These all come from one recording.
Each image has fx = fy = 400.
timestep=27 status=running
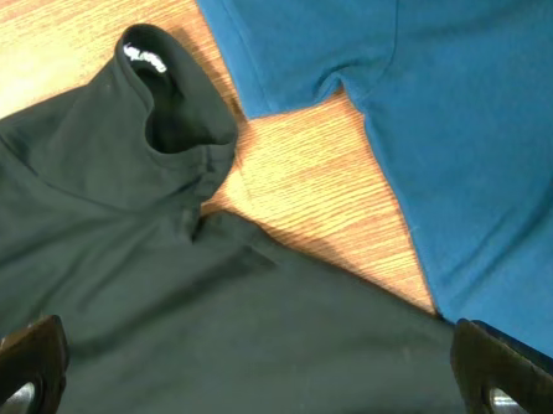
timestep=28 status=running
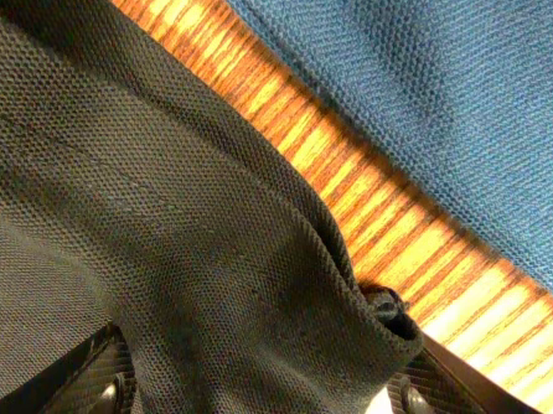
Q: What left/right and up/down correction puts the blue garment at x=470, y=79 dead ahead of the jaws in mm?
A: right 37 millimeters; up 59 millimeters
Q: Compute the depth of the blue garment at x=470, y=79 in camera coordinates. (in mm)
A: 72 millimeters
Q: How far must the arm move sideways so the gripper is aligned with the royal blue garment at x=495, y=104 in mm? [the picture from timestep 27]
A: right 162 millimeters
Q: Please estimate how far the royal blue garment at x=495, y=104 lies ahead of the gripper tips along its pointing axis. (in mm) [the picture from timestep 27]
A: 216 millimeters
